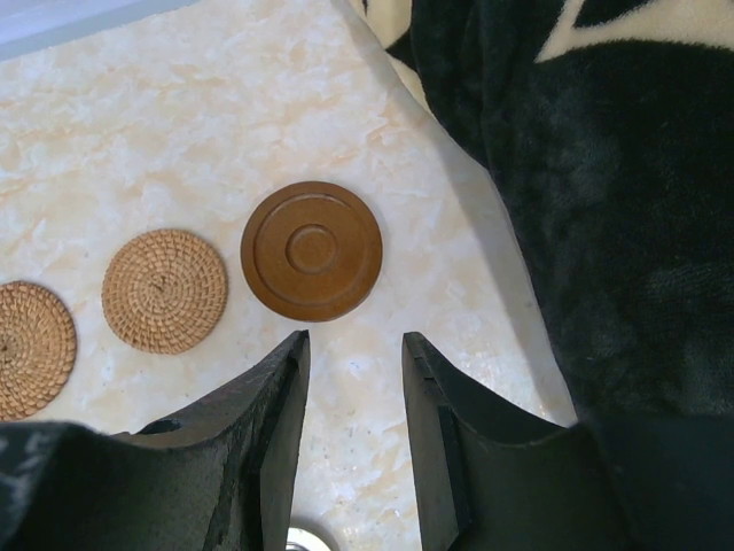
Estimate the dark wooden coaster at (x=312, y=240)'s real width, not how big it looks in the image. [millimetres]
Answer:
107 mm
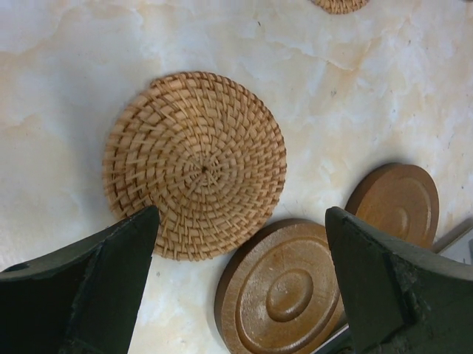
Estimate the round woven straw coaster at (x=196, y=149)'s real width, not how big it looks in the image. [millimetres]
Answer:
105 mm
